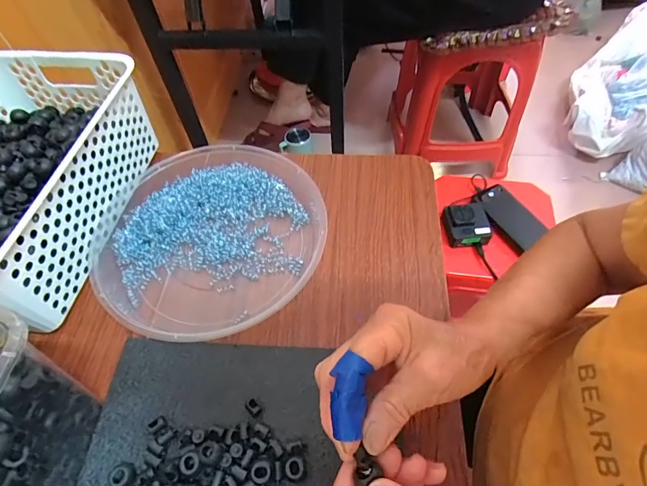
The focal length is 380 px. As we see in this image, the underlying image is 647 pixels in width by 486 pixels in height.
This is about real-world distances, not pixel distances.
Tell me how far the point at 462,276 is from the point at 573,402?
41.9 centimetres

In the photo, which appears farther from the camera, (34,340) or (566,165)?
(566,165)

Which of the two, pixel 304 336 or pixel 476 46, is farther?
pixel 476 46

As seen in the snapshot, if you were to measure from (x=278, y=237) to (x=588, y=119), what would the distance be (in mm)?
1066

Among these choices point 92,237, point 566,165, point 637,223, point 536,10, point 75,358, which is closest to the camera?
point 637,223

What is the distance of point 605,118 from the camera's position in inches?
44.12

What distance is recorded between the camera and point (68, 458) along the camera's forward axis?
285 mm

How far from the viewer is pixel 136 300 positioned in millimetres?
384

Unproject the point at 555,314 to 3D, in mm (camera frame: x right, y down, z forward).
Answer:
(182, 56, 301)

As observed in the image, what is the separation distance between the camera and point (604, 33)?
4.817 ft

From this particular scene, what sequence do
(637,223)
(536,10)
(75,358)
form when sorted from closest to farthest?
(637,223), (75,358), (536,10)

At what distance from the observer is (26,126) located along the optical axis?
0.41 meters

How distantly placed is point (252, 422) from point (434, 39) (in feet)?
2.71

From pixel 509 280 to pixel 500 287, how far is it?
14mm

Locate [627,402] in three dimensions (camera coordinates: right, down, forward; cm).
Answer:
(18.8, 9.9, 23.8)

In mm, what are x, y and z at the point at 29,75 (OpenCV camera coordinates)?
(-357, -202, 466)

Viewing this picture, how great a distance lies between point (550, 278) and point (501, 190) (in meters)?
0.48

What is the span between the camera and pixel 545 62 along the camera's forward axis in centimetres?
138.4

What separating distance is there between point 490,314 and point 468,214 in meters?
0.46

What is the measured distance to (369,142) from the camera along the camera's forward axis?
127.4 cm

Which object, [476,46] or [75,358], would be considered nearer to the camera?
[75,358]

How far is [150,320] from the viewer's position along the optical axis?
1.229ft

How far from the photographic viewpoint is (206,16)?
148.9 centimetres
